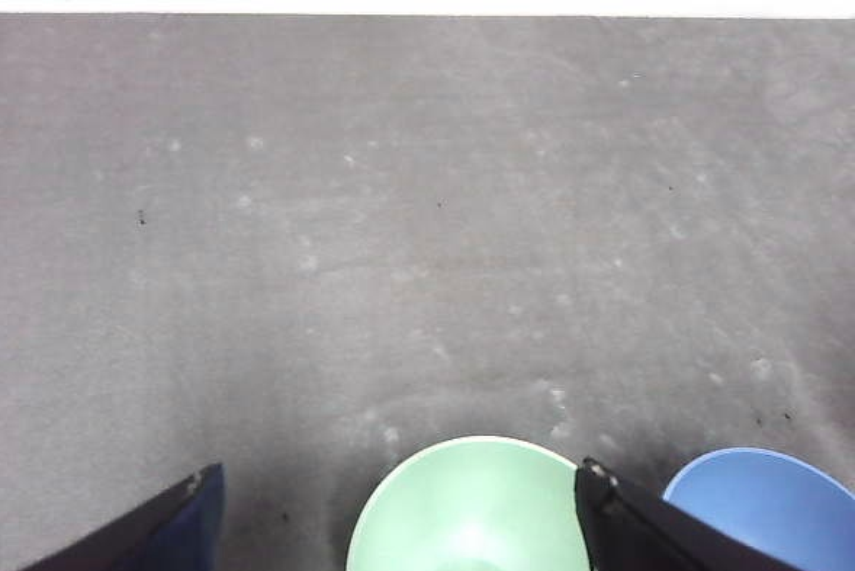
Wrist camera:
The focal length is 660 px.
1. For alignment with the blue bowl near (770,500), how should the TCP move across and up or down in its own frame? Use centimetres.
21.6 cm to the right, 14.7 cm down
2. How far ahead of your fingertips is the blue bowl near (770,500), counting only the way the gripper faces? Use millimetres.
218 mm
